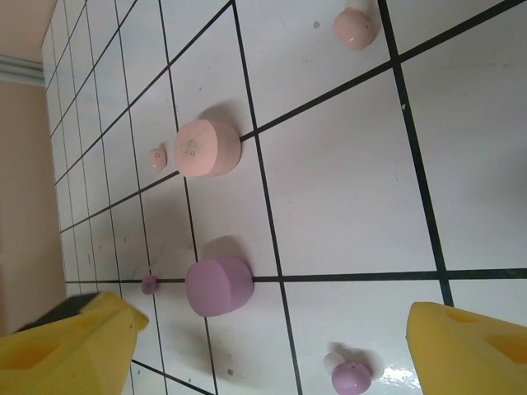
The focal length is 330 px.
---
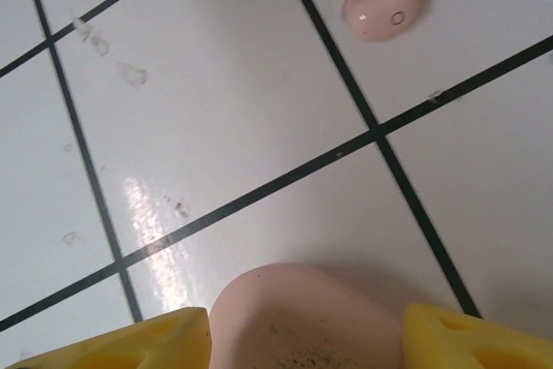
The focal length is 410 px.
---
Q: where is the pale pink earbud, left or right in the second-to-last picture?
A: Right
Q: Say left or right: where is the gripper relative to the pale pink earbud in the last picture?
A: Left
